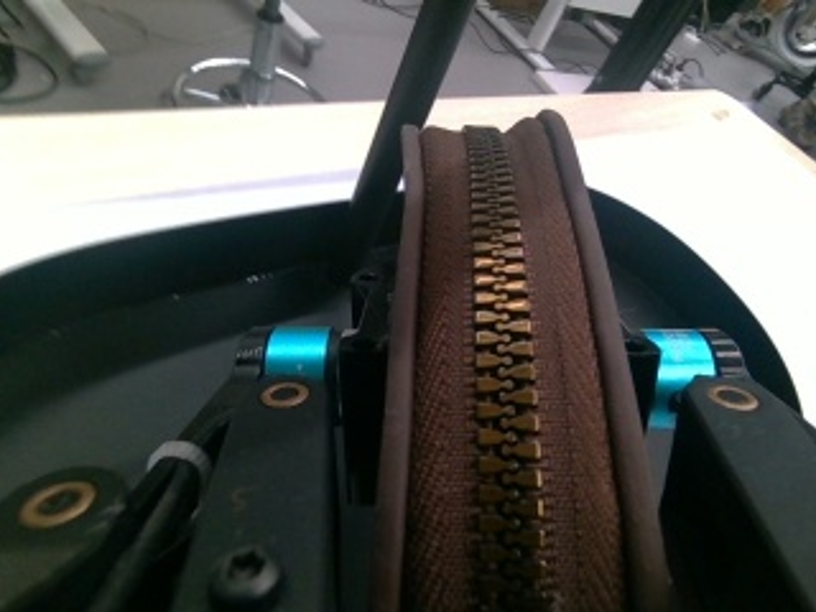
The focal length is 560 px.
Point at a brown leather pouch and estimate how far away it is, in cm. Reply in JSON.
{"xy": [518, 524], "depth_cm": 6.5}
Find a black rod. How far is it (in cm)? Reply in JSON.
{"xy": [424, 44], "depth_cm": 13.5}
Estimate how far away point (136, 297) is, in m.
0.159
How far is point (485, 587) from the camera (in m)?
0.063
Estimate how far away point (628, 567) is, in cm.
6.5
